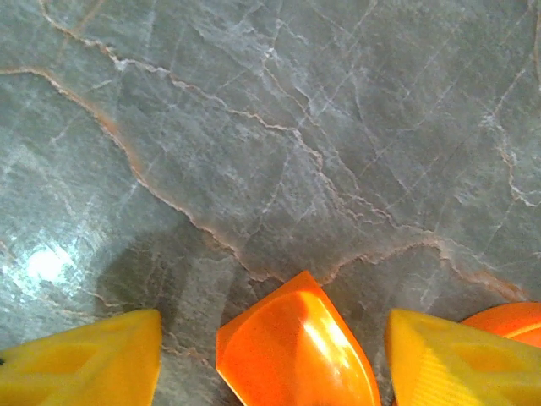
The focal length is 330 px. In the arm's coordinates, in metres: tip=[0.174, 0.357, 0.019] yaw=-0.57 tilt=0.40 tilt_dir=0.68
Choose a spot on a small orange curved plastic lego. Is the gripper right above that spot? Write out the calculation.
Small orange curved plastic lego: pixel (295, 351)
Going straight down, the gripper lands at: (275, 324)
Error right in the picture: about 0.005 m
Error up in the picture: about -0.005 m
Picture right, in the arm's axes = (cos(yaw), sin(yaw)) = (cos(-0.57), sin(-0.57)) = (0.842, -0.540)
Picture up, in the arm's axes = (-sin(yaw), cos(yaw)) = (0.540, 0.842)
Move = error right * picture right + error up * picture up = 0.005 * (0.842, -0.540) + (-0.005) * (0.540, 0.842) = (0.002, -0.007) m
Goal = tip + move = (0.174, 0.357) + (0.002, -0.007) = (0.176, 0.350) m
Distance to move = sqrt(0.002^2 + (-0.007)^2) = 0.007 m
Lined up (within 0.02 m)? 0.007 < 0.02, so yes
